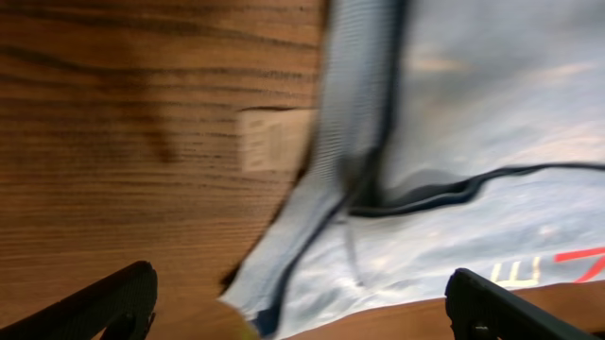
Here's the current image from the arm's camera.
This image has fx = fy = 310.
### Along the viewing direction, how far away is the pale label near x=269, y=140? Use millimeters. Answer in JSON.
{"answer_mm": 108}

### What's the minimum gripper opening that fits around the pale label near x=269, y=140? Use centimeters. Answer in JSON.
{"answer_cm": 2.5}

